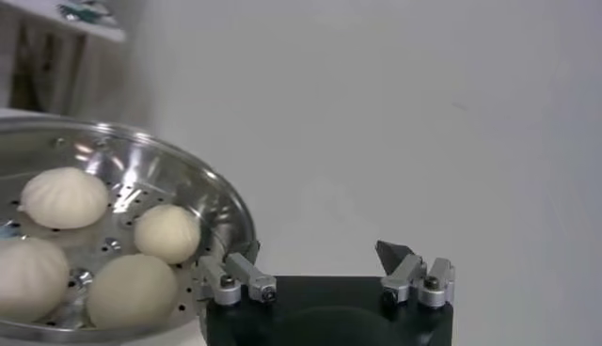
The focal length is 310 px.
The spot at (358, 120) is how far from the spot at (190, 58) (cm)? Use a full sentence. Going straight from the spot at (190, 58) to the spot at (358, 120) covers 56.4 cm.
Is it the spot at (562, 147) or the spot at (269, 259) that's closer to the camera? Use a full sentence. Depth-wise, of the spot at (562, 147) and the spot at (269, 259), the nearer is the spot at (562, 147).
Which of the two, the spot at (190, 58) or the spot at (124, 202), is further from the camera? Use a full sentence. Of the spot at (190, 58) and the spot at (124, 202), the more remote from the camera is the spot at (190, 58).
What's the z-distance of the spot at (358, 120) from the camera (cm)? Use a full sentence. The spot at (358, 120) appears at a camera distance of 46.8 cm.
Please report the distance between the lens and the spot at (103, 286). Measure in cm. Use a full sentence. The estimated depth of the spot at (103, 286) from the camera is 26.6 cm.
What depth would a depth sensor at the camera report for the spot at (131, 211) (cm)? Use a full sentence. The depth of the spot at (131, 211) is 39.9 cm.
